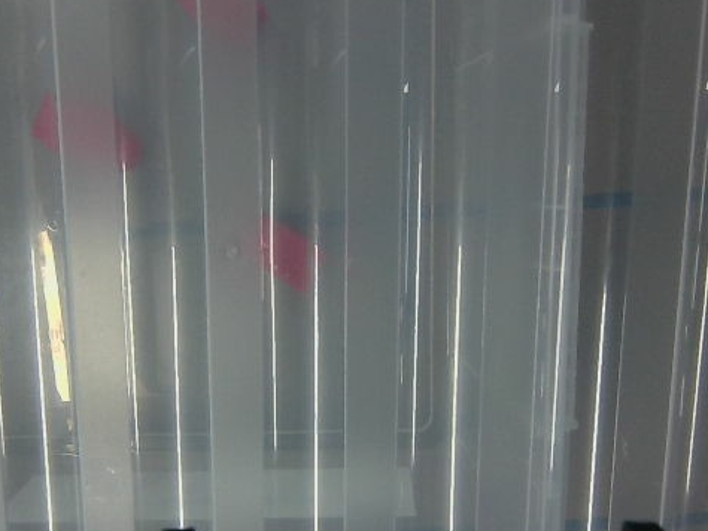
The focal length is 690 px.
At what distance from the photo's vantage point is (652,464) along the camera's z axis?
0.500 metres

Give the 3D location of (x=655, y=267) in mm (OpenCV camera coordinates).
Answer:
(211, 2, 481)

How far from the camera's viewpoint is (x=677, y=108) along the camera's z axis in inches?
18.39

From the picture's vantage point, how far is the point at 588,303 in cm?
48.3

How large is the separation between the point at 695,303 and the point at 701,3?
0.663 ft

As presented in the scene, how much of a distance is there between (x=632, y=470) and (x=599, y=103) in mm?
265

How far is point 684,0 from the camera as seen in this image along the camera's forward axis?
18.02 inches

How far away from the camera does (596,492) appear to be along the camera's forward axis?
0.502 m

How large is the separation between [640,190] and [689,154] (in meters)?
0.040

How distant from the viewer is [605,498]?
0.503 m

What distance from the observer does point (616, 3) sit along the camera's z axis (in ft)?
1.503

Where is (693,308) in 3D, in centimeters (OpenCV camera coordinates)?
(24.1, 3.0, 48.5)

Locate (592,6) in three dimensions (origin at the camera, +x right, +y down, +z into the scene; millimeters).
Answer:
(158, -171, 459)

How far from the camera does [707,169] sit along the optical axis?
0.472 m

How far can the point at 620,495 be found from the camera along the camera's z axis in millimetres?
503
